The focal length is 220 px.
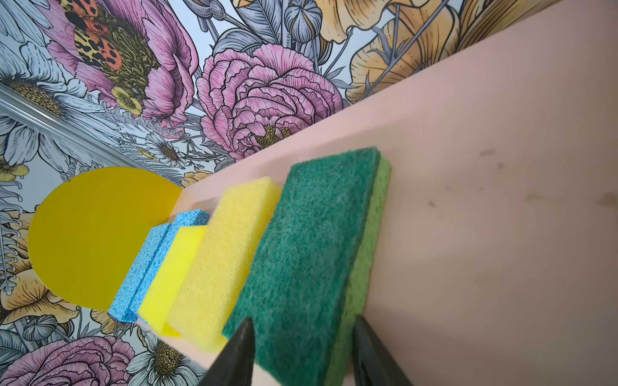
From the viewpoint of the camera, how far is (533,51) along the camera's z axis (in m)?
0.109

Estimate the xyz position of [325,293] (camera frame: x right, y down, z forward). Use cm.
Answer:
(1.0, 3.6, 9.3)

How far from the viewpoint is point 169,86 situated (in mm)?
427

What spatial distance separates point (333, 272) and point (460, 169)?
7.8 centimetres

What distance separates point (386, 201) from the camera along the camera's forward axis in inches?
4.84

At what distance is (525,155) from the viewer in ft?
0.301

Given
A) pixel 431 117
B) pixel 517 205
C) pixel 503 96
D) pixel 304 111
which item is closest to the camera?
pixel 517 205

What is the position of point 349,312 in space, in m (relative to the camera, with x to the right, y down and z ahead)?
(0.019, 0.042, 0.090)

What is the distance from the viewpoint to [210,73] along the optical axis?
38.8 cm

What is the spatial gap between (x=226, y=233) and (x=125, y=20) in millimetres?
408

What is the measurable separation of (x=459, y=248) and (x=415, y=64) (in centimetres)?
31.7

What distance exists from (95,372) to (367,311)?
810 millimetres

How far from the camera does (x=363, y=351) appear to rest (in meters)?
0.073

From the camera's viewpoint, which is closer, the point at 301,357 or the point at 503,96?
the point at 301,357

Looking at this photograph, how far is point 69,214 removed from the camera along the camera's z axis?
0.934 feet

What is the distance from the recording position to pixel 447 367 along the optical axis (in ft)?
0.261

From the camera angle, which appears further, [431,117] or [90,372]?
[90,372]

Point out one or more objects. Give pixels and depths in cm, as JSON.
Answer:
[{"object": "dark green sponge", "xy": [311, 240], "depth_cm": 11.0}]
